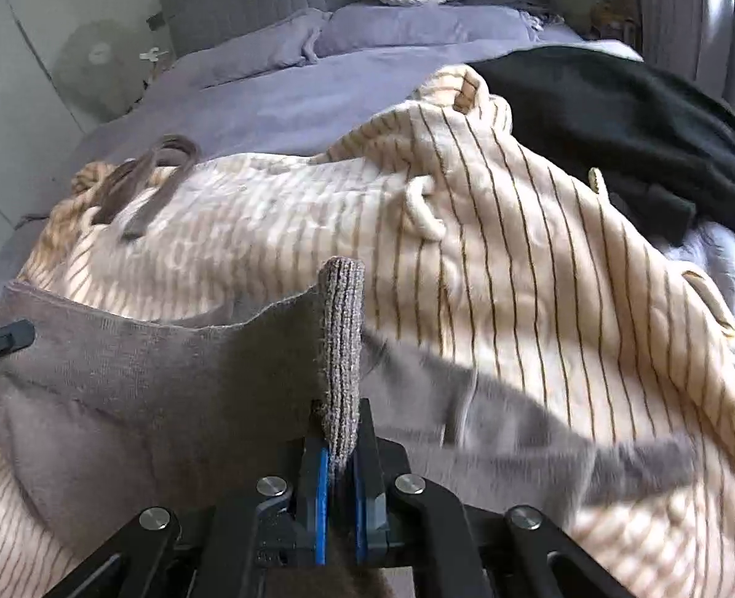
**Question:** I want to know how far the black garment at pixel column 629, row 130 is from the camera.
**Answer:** It's about 0.335 meters away.

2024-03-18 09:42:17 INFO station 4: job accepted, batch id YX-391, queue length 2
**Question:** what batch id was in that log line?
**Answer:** the batch id in the log line was YX-391.

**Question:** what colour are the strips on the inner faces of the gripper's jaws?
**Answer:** bright blue

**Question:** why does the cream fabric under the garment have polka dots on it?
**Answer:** it doesn't, it has stripes

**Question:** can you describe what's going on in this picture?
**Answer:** a black gripper is pinching the ribbed edge of a grey-brown garment laid out on a bed. under it is a cream, striped fabric, with a dark piece of clothing off to the right. pillows and grey-blue bedding are at the back, and there's a fan over on the left.

